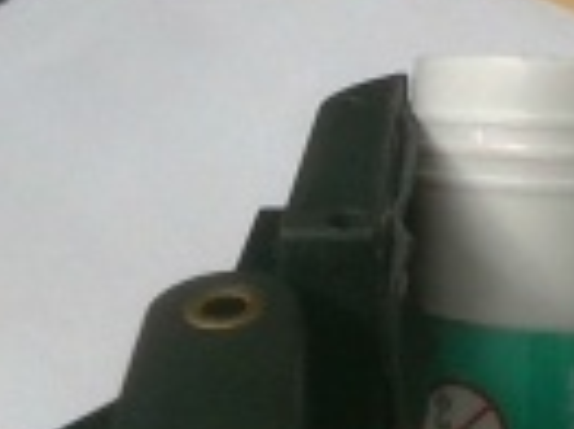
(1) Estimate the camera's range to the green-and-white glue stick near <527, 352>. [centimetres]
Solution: 8.7
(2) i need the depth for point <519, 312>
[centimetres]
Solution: 8.7
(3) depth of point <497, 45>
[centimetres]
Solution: 33.5
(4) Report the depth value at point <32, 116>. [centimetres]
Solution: 38.9
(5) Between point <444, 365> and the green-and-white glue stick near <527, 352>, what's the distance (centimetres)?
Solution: 0.8
